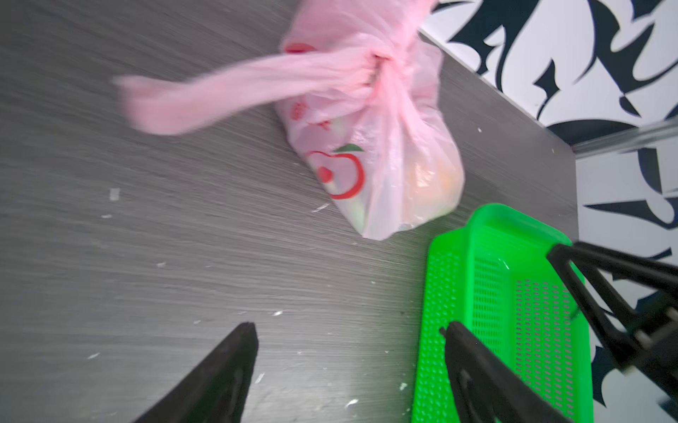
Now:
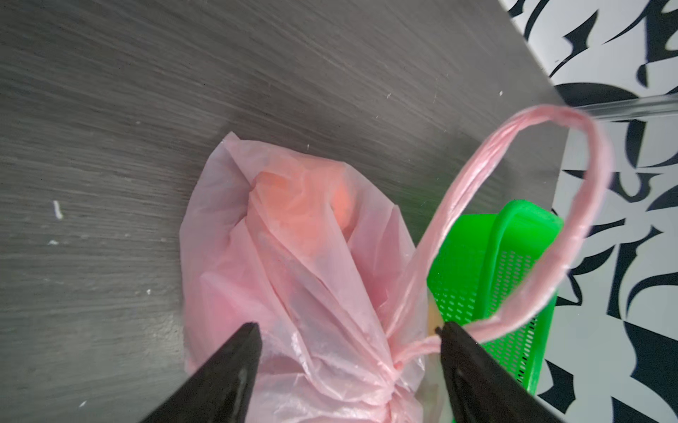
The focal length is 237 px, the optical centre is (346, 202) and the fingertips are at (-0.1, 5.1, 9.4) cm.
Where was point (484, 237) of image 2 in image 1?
[462, 240]
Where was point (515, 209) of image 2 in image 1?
[488, 211]
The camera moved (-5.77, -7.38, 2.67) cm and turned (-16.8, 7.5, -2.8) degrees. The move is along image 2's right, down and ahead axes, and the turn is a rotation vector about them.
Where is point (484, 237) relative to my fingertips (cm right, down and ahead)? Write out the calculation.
Match in image 1: (462, 240)
Lens distortion: small
Without the rotation = (462, 240) rotated by (16.8, -7.5, 2.8) degrees = (425, 174)
Shift in y = 174 - 237 = -63 px
Pixels from centre = 174 - 202 = -28 px
Depth = (focal length * move down - pixels from centre * move ahead) / shift = (237 * (-7.38) - (-28) * 2.67) / (-63) = (-1749.06 - (-74.76)) / (-63) = -1674.3 / (-63) = 26.6 cm
Right of the camera: about 15.4 cm
Down from the camera: about 3.7 cm
From the fingertips = (right, down, depth) - fingertips = (15.4, 3.7, 26.6) - (-0.1, 5.1, 9.4) = (15.5, -1.4, 17.2) cm
Between the fingers? no
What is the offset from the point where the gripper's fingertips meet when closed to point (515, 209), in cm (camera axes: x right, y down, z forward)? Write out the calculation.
Match in image 1: (488, 211)
Lens distortion: small
Without the rotation = (488, 211) rotated by (16.8, -7.5, 2.8) degrees = (453, 148)
Shift in x = 453 - 515 = -62 px
Pixels from centre = 453 - 346 = 107 px
Depth = (focal length * move right - pixels from centre * move ahead) / shift = (237 * (-5.77) - 107 * 2.67) / (-62) = (-1367.49 - 285.69) / (-62) = -1653.18 / (-62) = 26.7 cm
Right of the camera = (x - centre x) * depth / focal length = (515 - 346) * 26.7 / 237 = 19.0 cm
Down from the camera = (y - centre y) * depth / focal length = (209 - 202) * 26.7 / 237 = 0.8 cm
From the fingertips = (right, down, depth) - fingertips = (19.0, 0.8, 26.7) - (-0.1, 5.1, 9.4) = (19.1, -4.3, 17.3) cm
Between the fingers? no
